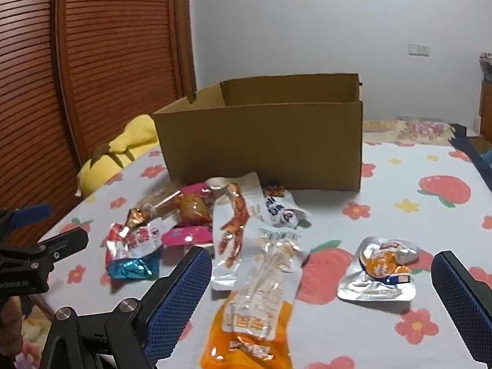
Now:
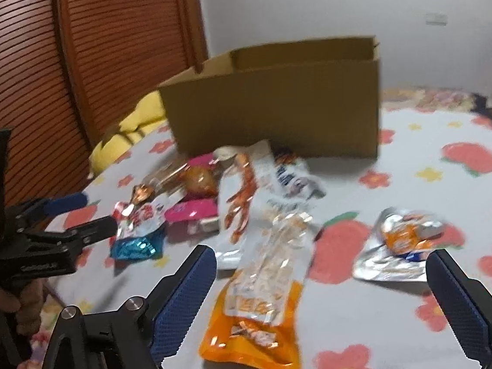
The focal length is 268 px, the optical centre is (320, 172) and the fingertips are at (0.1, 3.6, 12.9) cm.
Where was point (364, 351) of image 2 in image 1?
[349, 362]
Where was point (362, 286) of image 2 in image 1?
[346, 306]
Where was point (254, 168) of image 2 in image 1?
[244, 198]
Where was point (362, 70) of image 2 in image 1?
[346, 111]
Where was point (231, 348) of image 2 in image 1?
[230, 360]
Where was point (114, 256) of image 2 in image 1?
[112, 275]
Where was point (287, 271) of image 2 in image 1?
[279, 292]
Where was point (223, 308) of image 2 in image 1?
[221, 324]
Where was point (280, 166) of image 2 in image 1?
[268, 198]
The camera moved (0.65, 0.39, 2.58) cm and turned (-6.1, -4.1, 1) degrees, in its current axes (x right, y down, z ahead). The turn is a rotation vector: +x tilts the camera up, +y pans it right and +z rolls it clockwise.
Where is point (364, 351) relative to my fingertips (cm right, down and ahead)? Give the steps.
Same point in image 1: (349, 362)
Lens distortion: too large to triangulate
Depth by eye ~ 14.3 cm
Right of the camera ~ 2.8 cm
Down from the camera ~ 11.6 cm
Offset = (right, down, depth) - fingertips = (2.8, 11.6, 14.3) - (0.1, 3.6, 12.9) = (2.7, 8.0, 1.4) cm
Between the fingers? no
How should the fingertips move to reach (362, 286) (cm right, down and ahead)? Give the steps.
Same point in image 1: (346, 306)
Lens distortion: too large to triangulate
Depth by eye ~ 18.7 cm
Right of the camera ~ 3.2 cm
Down from the camera ~ 8.6 cm
Offset = (right, down, depth) - fingertips = (3.2, 8.6, 18.7) - (0.1, 3.6, 12.9) = (3.1, 5.0, 5.8) cm
Between the fingers? no
